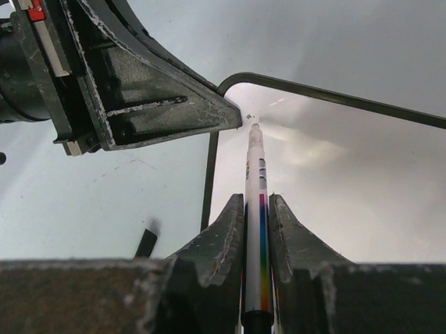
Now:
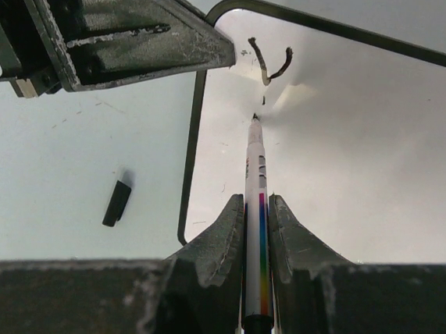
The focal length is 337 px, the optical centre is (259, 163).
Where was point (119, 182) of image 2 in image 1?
[147, 230]
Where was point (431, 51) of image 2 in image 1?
[421, 112]
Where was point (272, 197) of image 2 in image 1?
on the gripper
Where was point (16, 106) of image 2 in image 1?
[65, 163]
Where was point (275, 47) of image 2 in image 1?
[276, 112]
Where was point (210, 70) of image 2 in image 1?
[221, 132]
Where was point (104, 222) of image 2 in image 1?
hidden
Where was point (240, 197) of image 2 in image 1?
on the gripper
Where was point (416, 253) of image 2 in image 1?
hidden
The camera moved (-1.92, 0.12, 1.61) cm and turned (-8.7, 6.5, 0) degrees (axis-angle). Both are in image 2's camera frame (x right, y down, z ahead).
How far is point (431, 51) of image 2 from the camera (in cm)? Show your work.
Same point in image 1: (421, 112)
Lens distortion: small
Without the rotation = (421, 112) rotated by (8.7, -6.5, 0) degrees = (381, 62)
Disparity in x = 381 - 431 = -50 px
Pixels from centre = 381 - 259 = 122 px
Depth = (focal length × move right - pixels from centre × move ahead) / disparity = (337 × (-1.92) - 122 × 1.61) / (-50) = (-647.04 - 196.42) / (-50) = -843.46 / (-50) = 16.9 cm
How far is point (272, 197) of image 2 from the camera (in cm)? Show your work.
Same point in image 1: it moves with the camera, so can't triangulate
Estimated depth ≈ 13.6 cm
